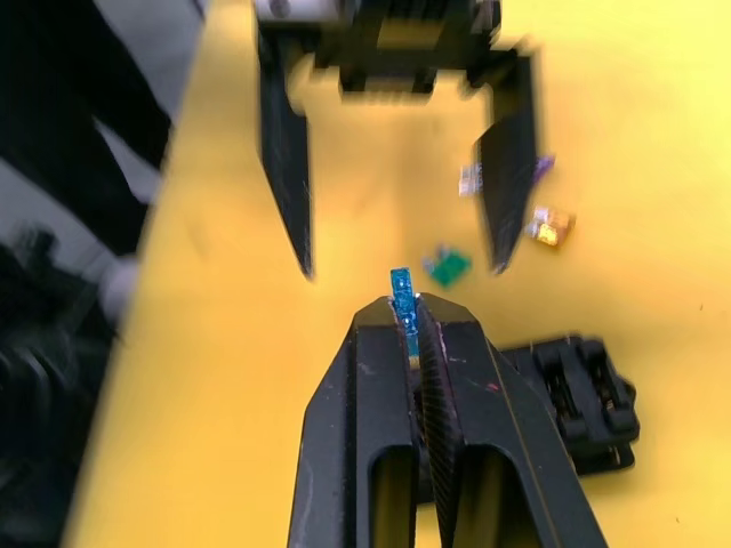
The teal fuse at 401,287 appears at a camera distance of 10.1 centimeters.
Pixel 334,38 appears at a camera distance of 14.3 centimeters.
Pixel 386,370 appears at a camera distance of 6.8 centimeters.
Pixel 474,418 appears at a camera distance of 6.2 centimeters.
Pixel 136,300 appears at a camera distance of 22.6 centimeters.
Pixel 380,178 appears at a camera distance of 24.6 centimeters.
